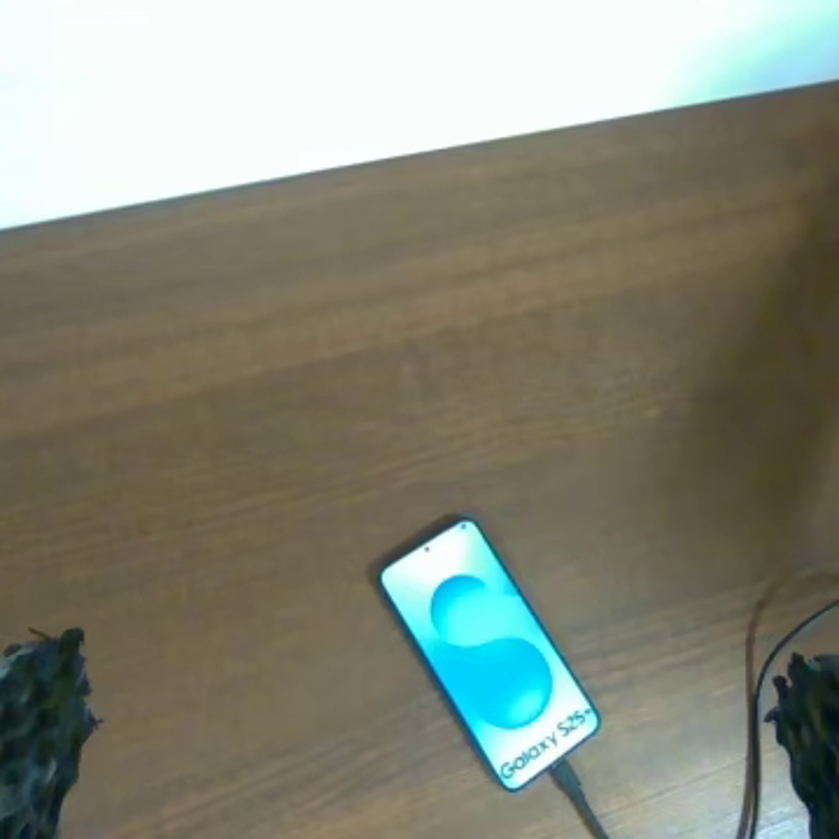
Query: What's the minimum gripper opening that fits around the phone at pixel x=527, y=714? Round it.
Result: 7 cm.
